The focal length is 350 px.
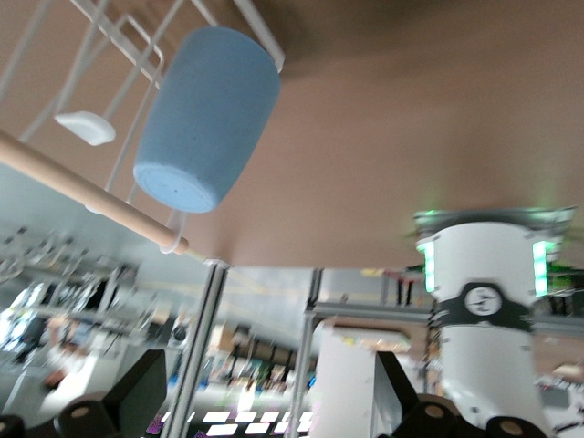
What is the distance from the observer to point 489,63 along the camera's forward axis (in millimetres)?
269

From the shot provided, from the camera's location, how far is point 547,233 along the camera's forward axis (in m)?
0.47

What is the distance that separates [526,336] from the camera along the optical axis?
42.2cm

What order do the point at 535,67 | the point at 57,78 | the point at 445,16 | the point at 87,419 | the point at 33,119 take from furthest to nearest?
the point at 33,119 → the point at 57,78 → the point at 535,67 → the point at 445,16 → the point at 87,419

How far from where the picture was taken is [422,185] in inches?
17.35

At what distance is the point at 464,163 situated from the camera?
38.6cm

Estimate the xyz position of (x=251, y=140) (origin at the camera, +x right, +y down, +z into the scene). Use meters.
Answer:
(-0.027, -0.052, 0.223)

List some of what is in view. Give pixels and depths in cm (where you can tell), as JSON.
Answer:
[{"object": "light blue cup", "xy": [208, 119], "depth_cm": 19.9}, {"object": "wooden dowel", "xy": [82, 186], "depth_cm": 20.5}, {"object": "white wire rack", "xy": [119, 36]}]

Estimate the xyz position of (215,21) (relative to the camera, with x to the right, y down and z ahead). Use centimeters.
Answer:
(-6.1, -15.6, 27.2)

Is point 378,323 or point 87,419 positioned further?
point 378,323

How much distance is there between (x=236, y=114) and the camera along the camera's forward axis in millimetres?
208

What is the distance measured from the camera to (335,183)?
0.47m

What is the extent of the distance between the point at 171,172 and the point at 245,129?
0.05 meters

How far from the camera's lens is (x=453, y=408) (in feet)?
0.35

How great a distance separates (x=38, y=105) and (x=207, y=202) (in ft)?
1.16

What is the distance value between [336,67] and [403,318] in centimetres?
112.8

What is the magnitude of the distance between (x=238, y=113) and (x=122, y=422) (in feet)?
0.53

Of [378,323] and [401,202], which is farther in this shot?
[378,323]
